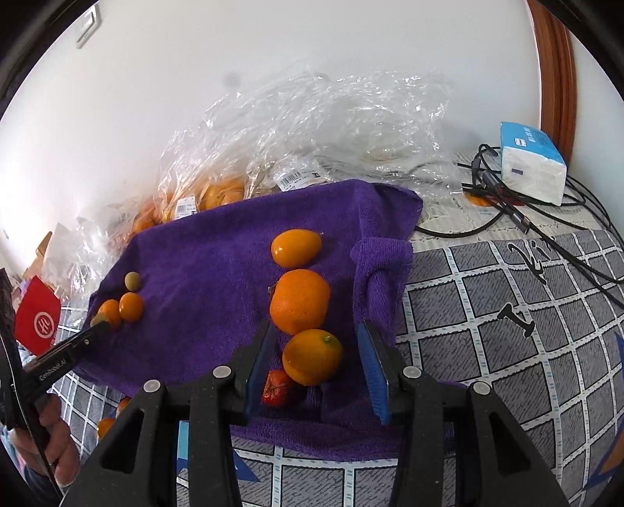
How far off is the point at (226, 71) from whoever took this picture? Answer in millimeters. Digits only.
255
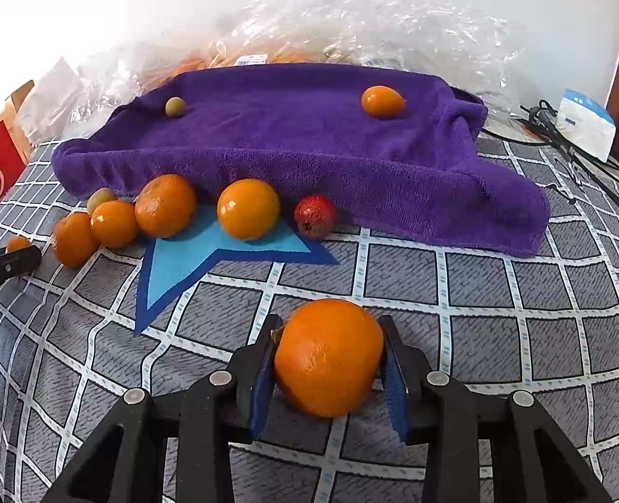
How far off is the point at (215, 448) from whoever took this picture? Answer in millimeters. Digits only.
53
